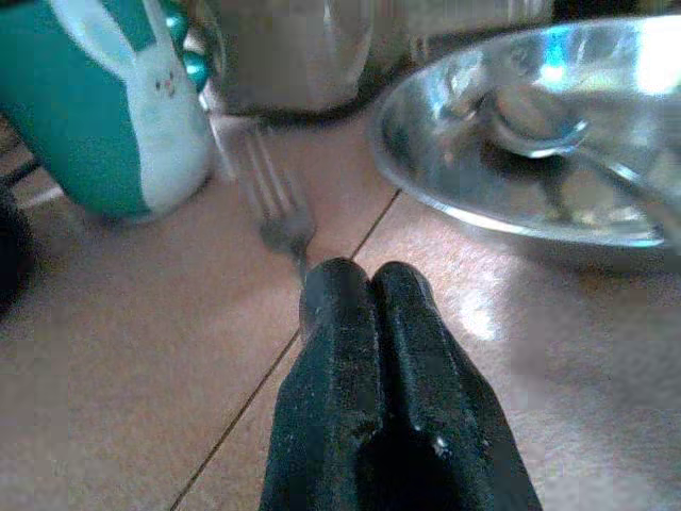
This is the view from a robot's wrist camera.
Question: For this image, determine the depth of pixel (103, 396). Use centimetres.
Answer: about 14.2cm

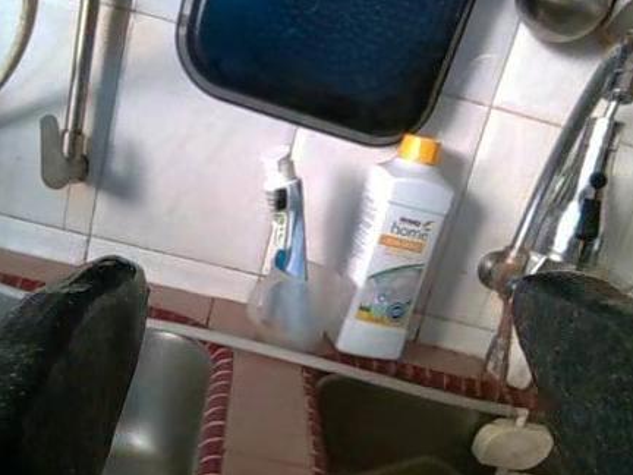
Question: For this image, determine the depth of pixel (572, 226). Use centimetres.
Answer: about 47.3cm

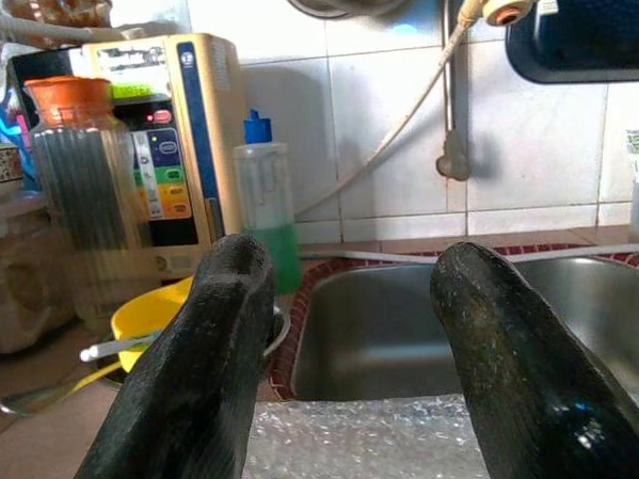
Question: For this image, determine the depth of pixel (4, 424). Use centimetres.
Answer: about 32.9cm

